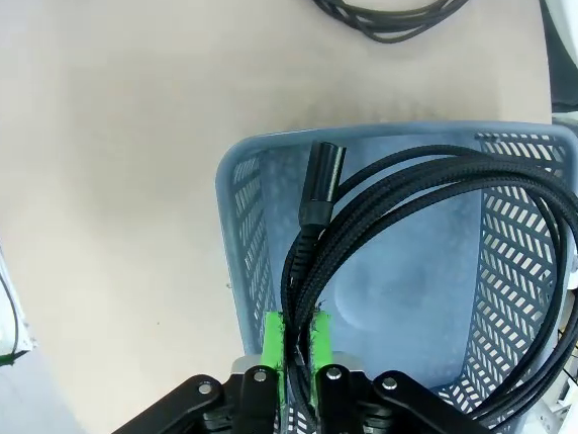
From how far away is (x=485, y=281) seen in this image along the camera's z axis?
1.011ft

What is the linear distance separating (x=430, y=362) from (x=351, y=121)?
26.5cm

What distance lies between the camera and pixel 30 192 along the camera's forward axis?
305 millimetres

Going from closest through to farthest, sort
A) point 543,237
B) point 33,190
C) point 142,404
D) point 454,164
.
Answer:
point 454,164
point 543,237
point 33,190
point 142,404

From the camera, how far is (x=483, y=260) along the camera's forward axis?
12.19 inches

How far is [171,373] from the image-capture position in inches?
14.17

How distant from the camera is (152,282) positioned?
33.0cm

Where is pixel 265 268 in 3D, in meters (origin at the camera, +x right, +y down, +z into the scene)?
(-0.018, 0.039, 0.278)

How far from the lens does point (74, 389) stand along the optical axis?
370mm

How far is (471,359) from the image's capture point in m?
0.339

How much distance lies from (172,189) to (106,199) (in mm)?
67

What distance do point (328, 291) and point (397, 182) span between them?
8.42 inches

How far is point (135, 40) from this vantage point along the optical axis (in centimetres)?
27.1

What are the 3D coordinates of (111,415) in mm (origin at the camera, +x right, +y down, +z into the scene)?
(-229, 249, 380)

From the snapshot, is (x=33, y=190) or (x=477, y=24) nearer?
(x=477, y=24)

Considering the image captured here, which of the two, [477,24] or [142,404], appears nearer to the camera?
[477,24]

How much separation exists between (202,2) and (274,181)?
0.166 metres

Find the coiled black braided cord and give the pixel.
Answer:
(437, 180)
